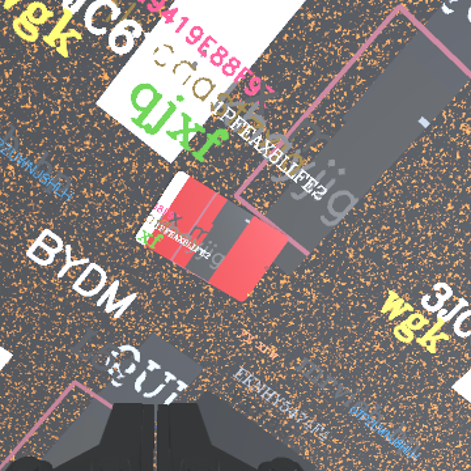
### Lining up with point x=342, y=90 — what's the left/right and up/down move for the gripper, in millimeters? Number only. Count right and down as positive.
113, -51

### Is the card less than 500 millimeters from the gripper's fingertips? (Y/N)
Y

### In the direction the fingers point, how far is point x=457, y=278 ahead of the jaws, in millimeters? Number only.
287

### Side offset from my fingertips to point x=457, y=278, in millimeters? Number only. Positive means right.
201

